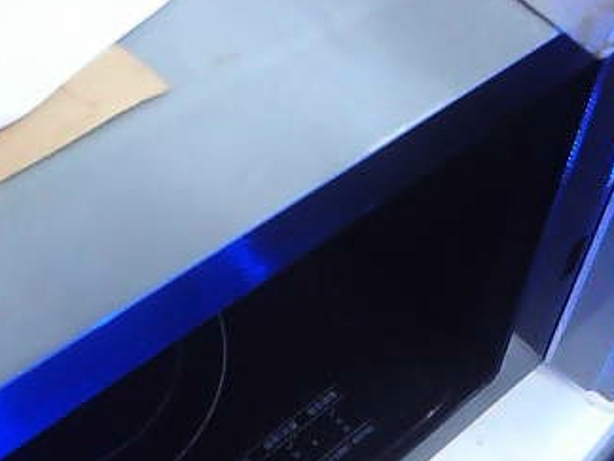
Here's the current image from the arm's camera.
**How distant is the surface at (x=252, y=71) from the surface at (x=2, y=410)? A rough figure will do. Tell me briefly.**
It's about 92 millimeters.

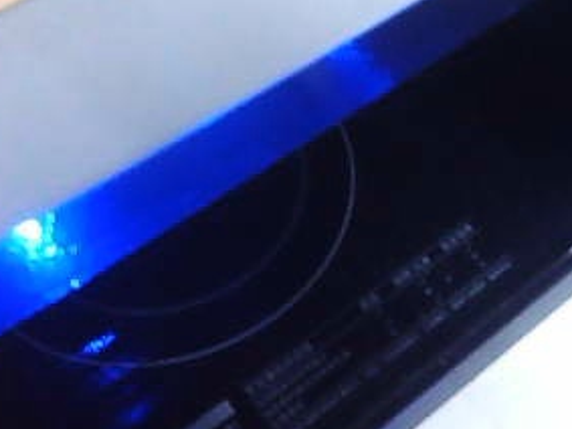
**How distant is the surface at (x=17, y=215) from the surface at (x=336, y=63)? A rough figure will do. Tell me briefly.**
It's about 54 millimeters.

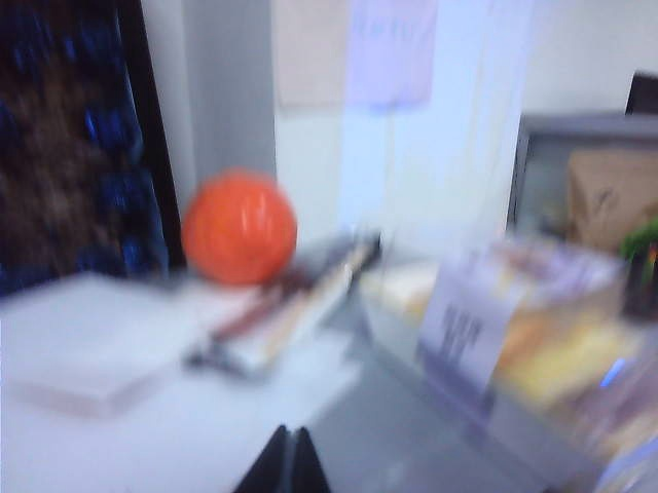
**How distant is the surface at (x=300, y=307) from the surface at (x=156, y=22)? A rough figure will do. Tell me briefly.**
It's about 505 millimeters.

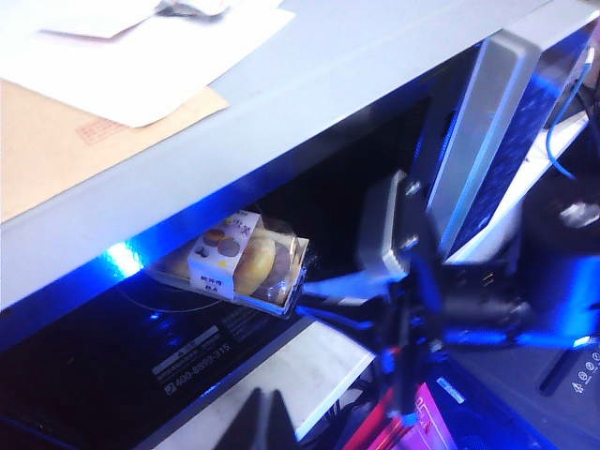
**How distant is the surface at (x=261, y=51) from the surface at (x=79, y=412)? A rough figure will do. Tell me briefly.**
It's about 300 millimeters.

